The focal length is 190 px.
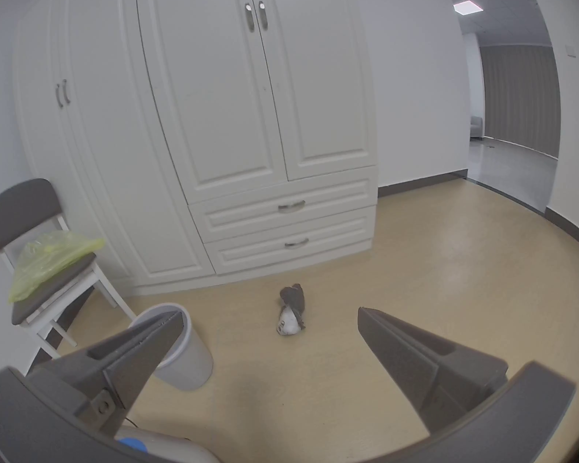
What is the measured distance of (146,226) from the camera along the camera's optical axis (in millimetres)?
659

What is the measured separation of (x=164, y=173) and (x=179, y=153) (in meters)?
0.097

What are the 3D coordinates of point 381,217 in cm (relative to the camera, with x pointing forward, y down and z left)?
(124.9, -8.7, -63.3)

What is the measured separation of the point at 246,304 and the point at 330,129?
78.4 centimetres

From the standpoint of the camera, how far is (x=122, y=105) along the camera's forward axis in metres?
0.411

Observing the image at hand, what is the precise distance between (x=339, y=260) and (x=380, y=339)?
91.0cm

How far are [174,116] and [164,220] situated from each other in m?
0.406

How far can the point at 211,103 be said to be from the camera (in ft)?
1.656

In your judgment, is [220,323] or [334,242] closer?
[220,323]

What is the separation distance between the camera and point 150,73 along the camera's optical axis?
39.3 centimetres

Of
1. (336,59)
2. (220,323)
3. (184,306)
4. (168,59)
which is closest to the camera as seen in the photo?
(168,59)

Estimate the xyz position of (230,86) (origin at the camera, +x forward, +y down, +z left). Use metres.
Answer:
(0.491, -0.469, 0.180)

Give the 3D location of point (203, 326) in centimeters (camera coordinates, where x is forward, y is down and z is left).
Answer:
(69.9, 40.4, 34.9)

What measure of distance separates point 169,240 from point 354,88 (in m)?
0.962

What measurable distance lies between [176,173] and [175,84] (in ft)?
1.034

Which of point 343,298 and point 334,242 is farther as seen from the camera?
point 334,242

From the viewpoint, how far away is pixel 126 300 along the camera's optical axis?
816 mm

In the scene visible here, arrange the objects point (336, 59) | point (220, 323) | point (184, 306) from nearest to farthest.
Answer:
point (336, 59) < point (220, 323) < point (184, 306)

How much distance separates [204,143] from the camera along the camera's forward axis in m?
0.566

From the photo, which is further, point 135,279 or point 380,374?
point 135,279

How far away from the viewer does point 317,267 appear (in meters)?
0.943

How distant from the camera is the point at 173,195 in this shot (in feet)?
2.050

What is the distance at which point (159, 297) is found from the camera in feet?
2.760
